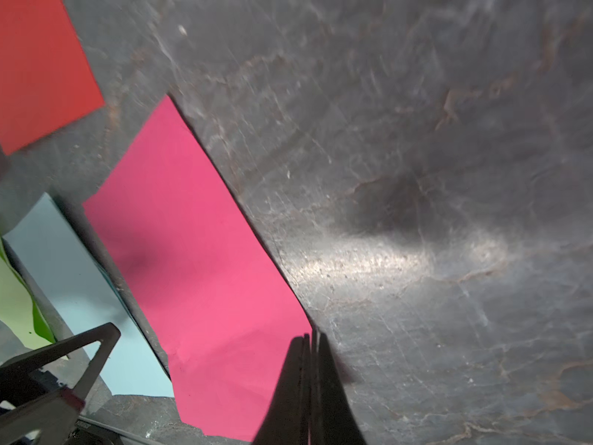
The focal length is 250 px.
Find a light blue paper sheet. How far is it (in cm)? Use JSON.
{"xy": [48, 247], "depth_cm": 25.5}
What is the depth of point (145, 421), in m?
0.324
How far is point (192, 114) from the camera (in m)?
0.140
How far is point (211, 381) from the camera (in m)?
0.225
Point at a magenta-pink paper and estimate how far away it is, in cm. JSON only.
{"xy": [213, 295], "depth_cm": 18.5}
